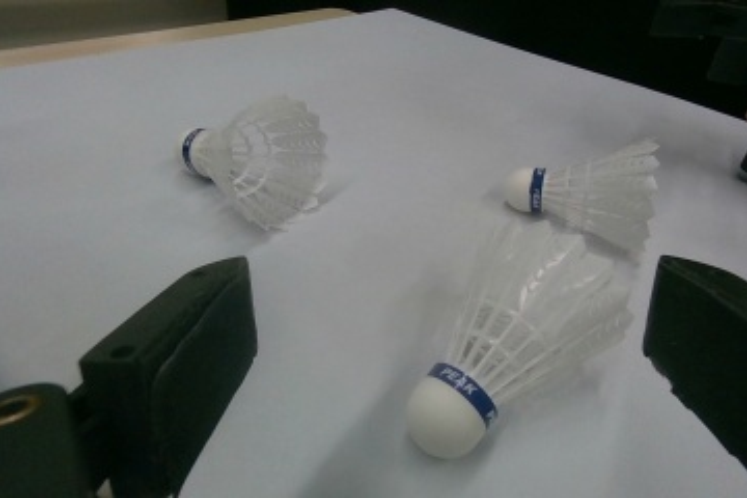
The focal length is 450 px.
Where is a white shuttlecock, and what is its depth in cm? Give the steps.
Location: (544, 316)
Edge pixels: (413, 391), (597, 255)
Apparent span = √((597 − 413)² + (391 − 255)²) = 229 px
Physical span ≈ 7.8 cm
Distance from the camera = focal length × physical span ÷ apparent span = 450 × 7.8 ÷ 229 = 15.3 cm
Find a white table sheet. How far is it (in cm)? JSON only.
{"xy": [447, 108], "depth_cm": 38.0}
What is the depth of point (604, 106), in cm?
44.0
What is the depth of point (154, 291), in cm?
18.5
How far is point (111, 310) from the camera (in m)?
0.175
